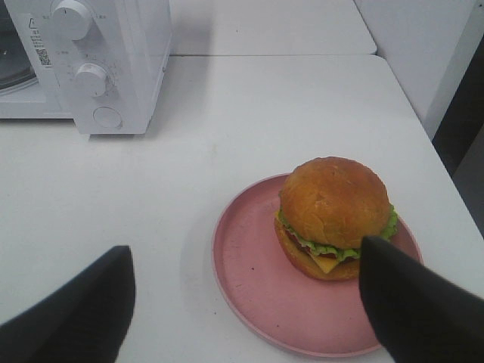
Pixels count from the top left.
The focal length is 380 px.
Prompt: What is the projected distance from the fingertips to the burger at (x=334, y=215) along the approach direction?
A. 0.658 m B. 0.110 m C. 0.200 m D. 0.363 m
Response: C. 0.200 m

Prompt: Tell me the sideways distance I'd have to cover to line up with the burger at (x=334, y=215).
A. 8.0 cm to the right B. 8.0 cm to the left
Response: A. 8.0 cm to the right

